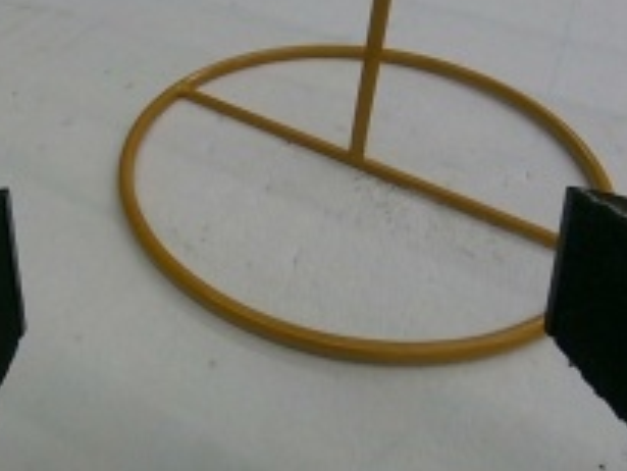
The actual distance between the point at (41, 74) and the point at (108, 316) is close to 13 centimetres.
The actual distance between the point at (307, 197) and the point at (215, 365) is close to 7 centimetres.
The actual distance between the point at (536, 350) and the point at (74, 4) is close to 25 centimetres.
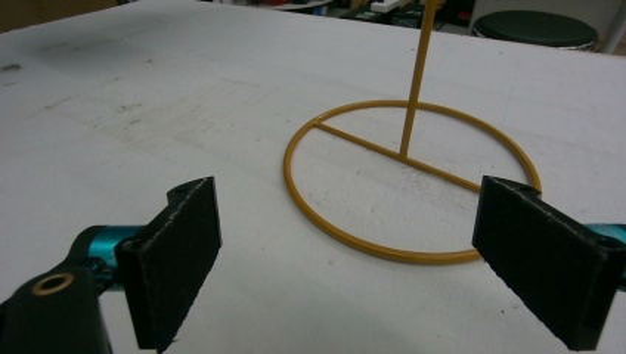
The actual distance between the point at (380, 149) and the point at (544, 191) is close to 10 centimetres.
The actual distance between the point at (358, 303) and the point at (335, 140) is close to 12 centimetres.
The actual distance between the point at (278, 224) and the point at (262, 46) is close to 29 centimetres.
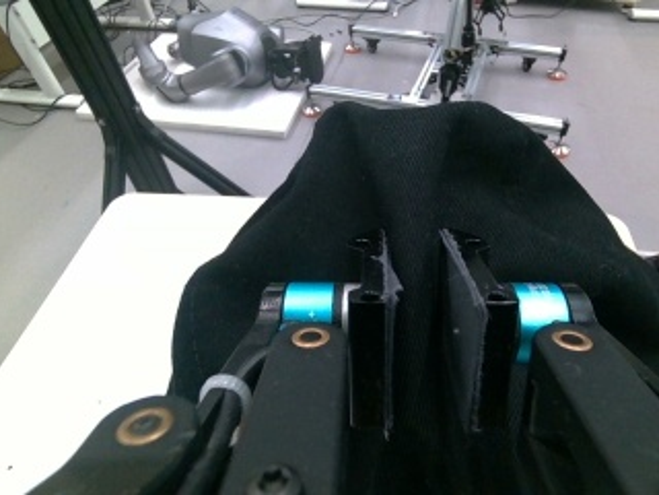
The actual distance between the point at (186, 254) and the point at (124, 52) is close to 209 centimetres.
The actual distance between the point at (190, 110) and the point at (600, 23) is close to 205 centimetres.
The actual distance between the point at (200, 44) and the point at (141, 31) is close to 74 centimetres.
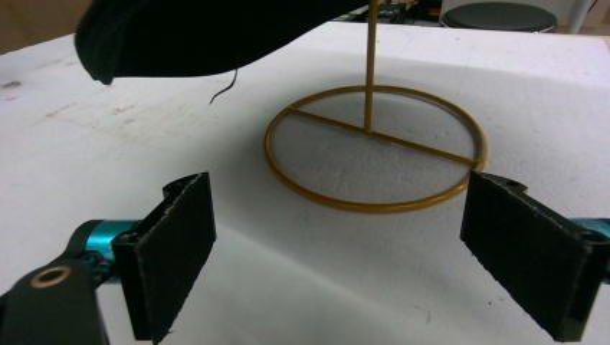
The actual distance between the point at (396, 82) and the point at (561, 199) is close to 17 centimetres.
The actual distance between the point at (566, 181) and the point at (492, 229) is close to 14 centimetres.
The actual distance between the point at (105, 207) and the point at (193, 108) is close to 13 centimetres.
